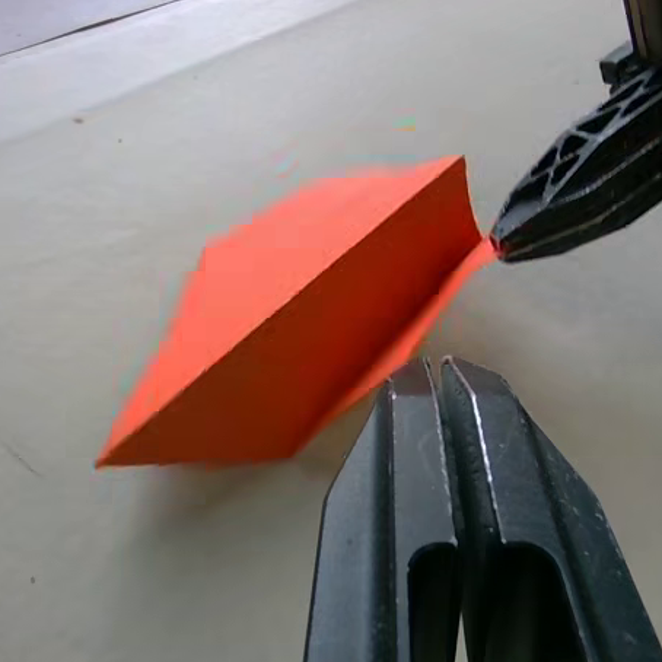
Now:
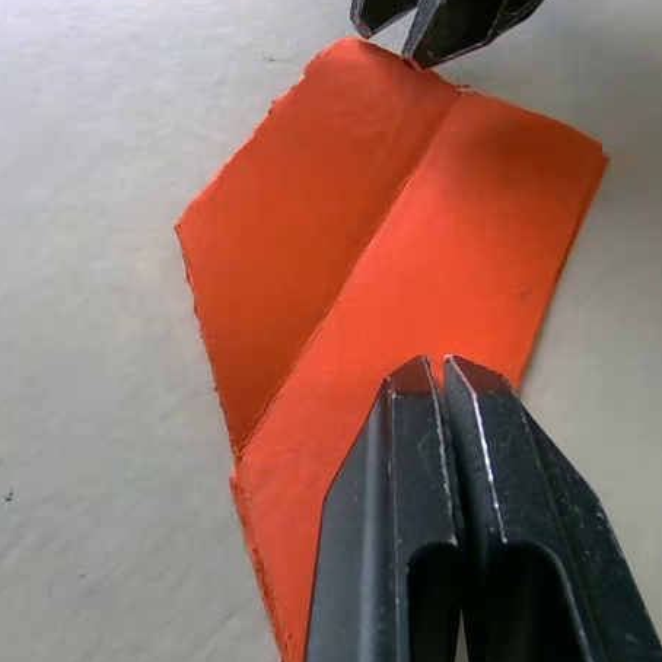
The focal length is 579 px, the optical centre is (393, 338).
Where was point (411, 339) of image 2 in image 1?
hidden
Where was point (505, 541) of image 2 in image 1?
on the gripper
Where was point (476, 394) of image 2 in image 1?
on the gripper
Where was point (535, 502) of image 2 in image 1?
on the gripper
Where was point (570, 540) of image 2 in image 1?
on the gripper
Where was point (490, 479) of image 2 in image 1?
on the gripper
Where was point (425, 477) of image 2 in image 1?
on the gripper
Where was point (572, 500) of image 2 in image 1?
on the gripper
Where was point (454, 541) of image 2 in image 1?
on the gripper
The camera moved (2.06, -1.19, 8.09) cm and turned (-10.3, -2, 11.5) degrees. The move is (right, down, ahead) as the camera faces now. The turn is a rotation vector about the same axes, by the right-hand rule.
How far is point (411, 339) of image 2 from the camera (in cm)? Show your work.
Same point in image 1: hidden, so can't triangulate
Depth by eye ≈ 10.9 cm
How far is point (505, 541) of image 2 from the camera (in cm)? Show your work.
Same point in image 1: it moves with the camera, so can't triangulate
Depth by eye ≈ 5.7 cm
